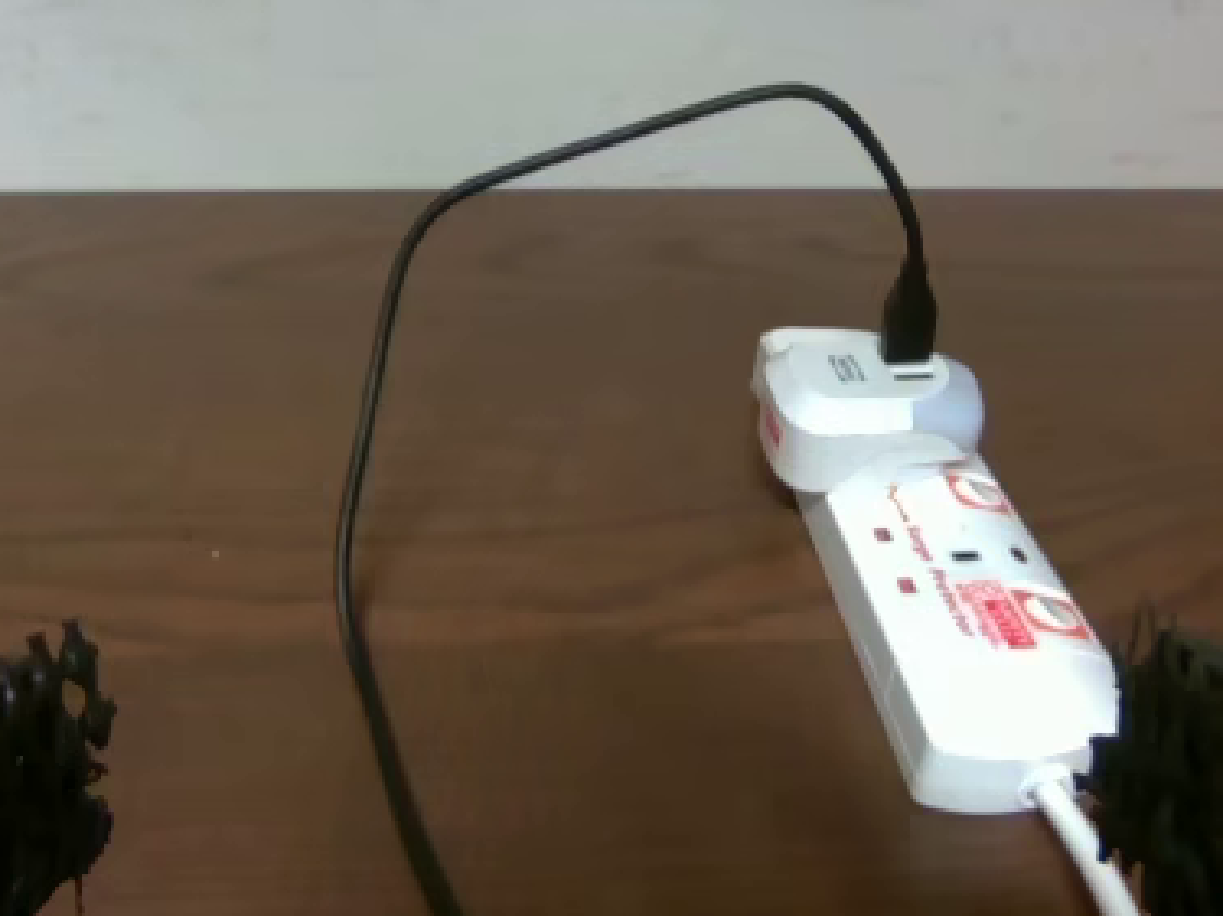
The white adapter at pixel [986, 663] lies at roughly 0.28 meters from the camera.
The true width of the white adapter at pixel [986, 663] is 0.06 meters.
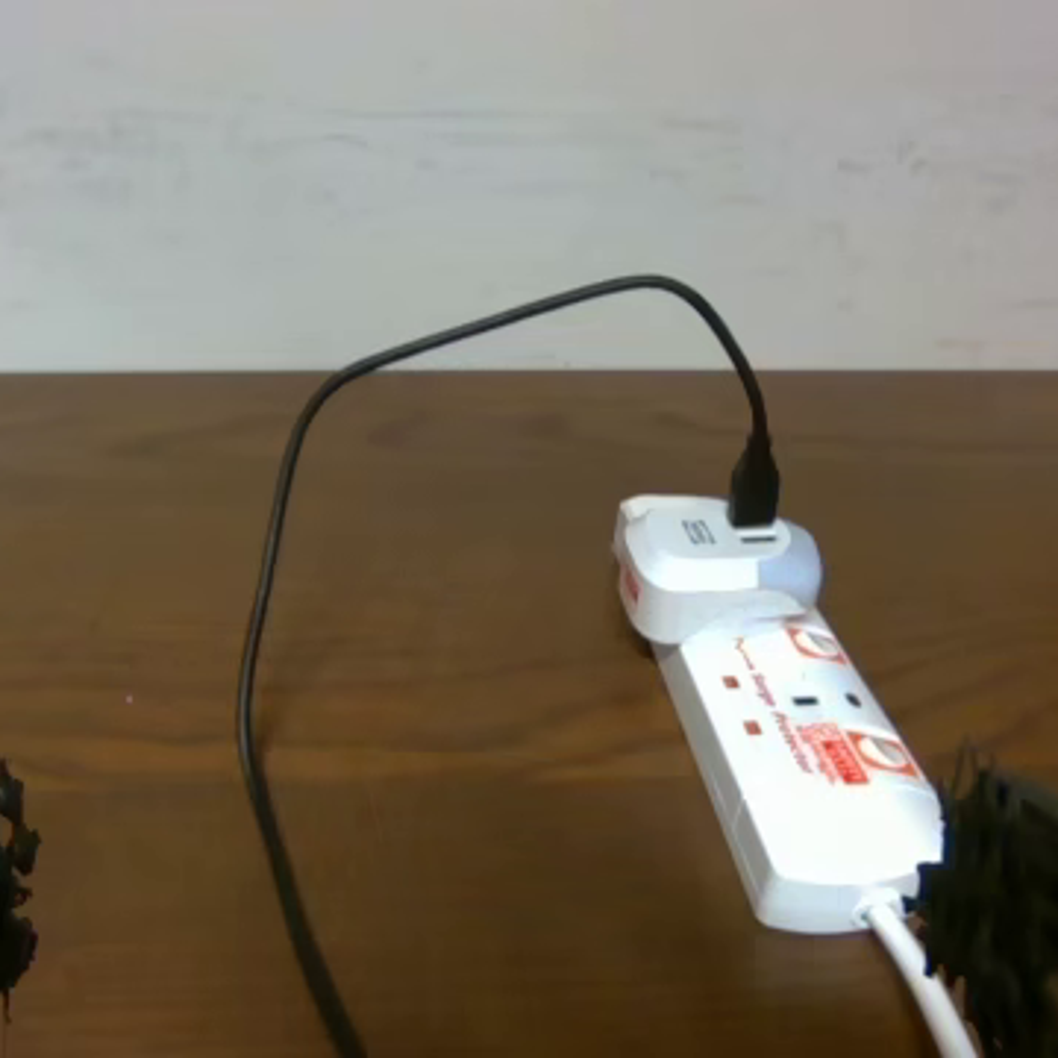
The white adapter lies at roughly 0.28 meters from the camera.
